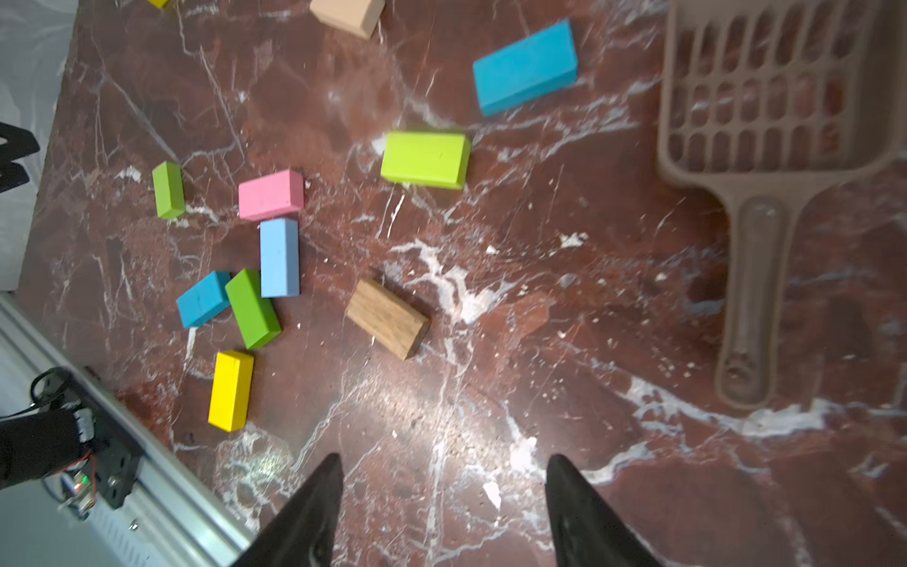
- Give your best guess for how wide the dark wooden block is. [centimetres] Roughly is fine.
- 3 cm
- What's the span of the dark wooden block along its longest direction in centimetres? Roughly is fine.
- 6 cm
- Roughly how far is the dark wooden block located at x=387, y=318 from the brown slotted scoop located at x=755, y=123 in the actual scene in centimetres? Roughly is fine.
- 23 cm
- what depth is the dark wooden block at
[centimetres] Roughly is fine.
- 23 cm
